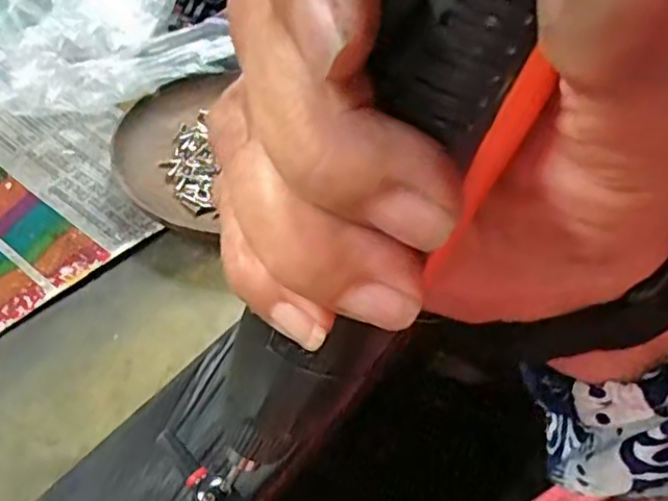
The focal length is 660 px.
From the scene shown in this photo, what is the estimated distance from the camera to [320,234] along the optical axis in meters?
0.108

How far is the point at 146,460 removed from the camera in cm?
21.1

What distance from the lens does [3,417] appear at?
0.734 ft

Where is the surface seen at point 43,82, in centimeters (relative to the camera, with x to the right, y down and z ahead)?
(-14.1, -8.1, 31.2)

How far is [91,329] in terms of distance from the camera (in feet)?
0.837

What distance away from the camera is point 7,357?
0.241 meters

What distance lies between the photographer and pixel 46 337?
0.250 meters

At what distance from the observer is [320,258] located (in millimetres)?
109

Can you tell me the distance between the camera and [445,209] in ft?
0.334

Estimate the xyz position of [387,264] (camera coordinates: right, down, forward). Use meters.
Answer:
(0.008, 0.002, 0.110)

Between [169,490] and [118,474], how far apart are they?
0.059 ft

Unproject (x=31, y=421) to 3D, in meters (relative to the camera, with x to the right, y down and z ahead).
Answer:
(-0.110, 0.062, 0.225)

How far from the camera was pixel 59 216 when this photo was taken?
0.292 meters
